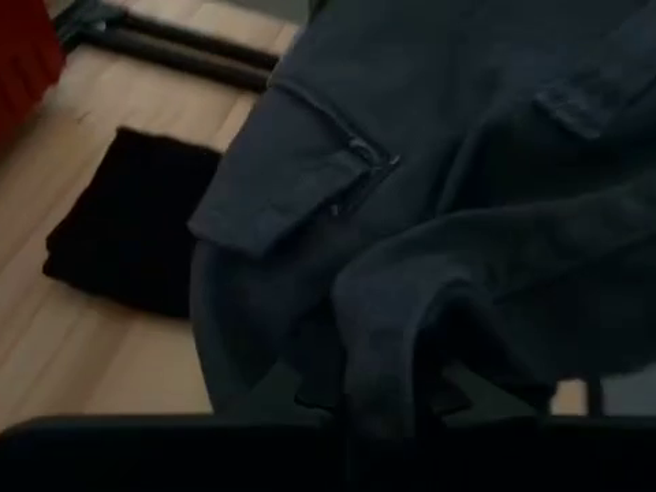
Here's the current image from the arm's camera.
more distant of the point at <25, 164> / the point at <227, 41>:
The point at <227, 41>
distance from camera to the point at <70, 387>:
38.0 cm
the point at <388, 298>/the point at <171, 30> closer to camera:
The point at <388, 298>
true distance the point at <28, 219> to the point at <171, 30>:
35.7 cm
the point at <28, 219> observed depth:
46.1 cm
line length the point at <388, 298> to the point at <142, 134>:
47.3 cm
